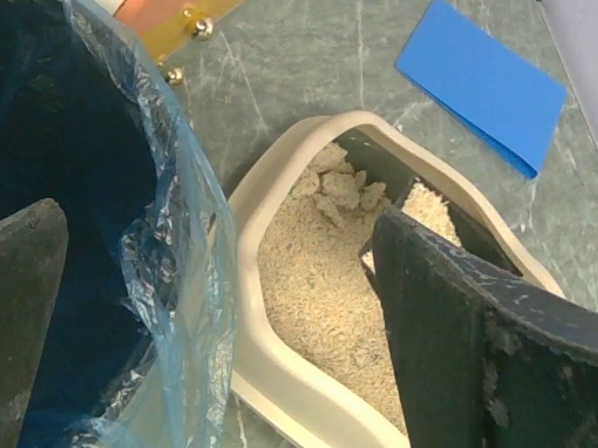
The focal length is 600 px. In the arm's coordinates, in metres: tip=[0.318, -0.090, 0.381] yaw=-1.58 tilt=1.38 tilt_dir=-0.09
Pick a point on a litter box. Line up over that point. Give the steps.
Litter box: at (326, 419)
Where the gripper would land: (126, 292)
Offset right in the image ≈ 0.198 m
Offset up in the image ≈ -0.035 m
Image right, in the arm's axes = (cos(yaw), sin(yaw)) = (cos(-1.58), sin(-1.58)) = (-0.009, -1.000)
Image up, in the arm's axes = (-sin(yaw), cos(yaw)) = (1.000, -0.009)
Move = offset right × image right + offset up × image up = 0.198 × (-0.009, -1.000) + (-0.035) × (1.000, -0.009) = (-0.037, -0.198) m
New position = tip + move = (0.318, -0.090) + (-0.037, -0.198) = (0.281, -0.288) m
Length of the move = √((-0.037)² + (-0.198)²) = 0.201 m
Lined up before the move (within 0.02 m)? 0.201 ≥ 0.02, so no
